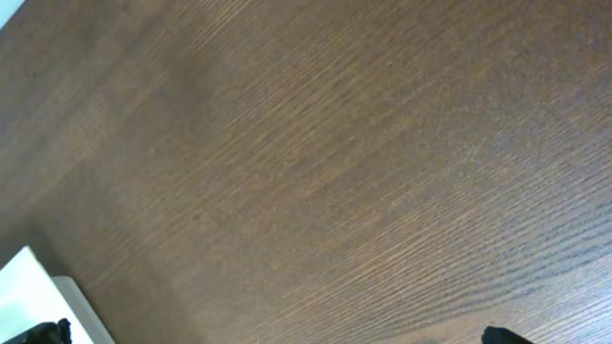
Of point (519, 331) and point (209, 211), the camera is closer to point (519, 331).
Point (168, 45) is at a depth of 33.4 centimetres.
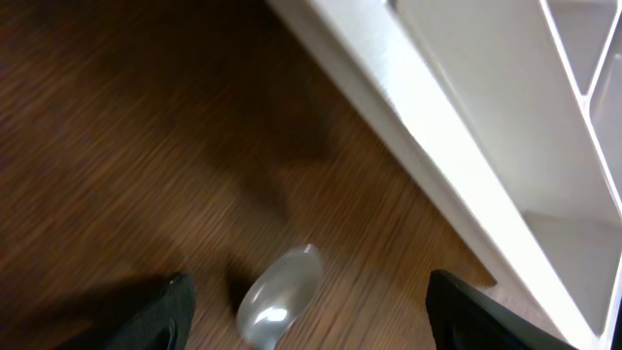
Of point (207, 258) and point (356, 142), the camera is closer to point (207, 258).
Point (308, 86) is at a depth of 12.2 centimetres.
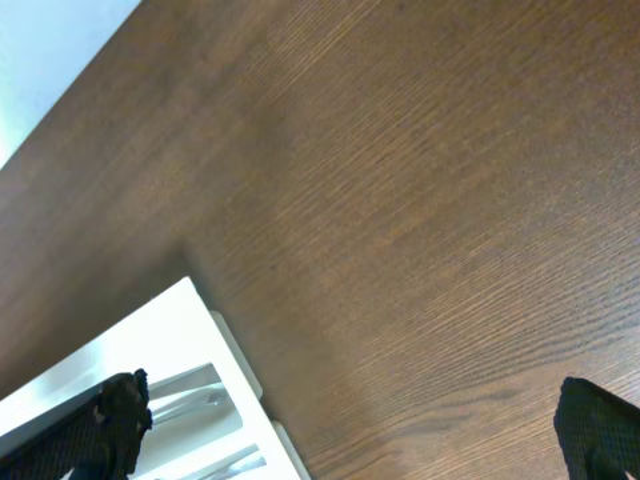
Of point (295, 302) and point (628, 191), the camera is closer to point (628, 191).
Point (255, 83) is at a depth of 33.8 centimetres.
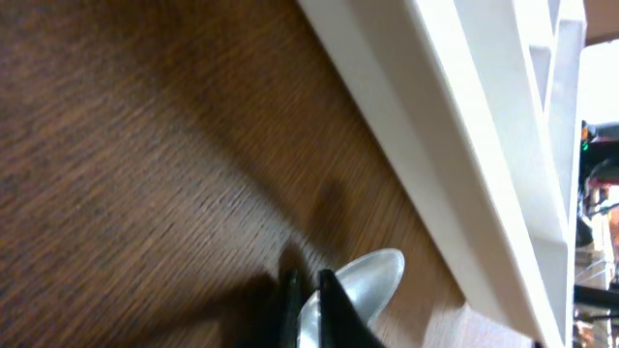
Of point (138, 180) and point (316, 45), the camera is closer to point (138, 180).
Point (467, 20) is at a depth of 13.7 centimetres.
